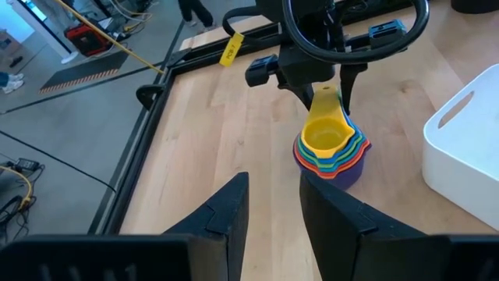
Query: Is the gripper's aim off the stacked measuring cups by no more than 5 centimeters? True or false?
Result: false
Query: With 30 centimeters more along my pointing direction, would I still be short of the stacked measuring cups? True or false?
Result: false
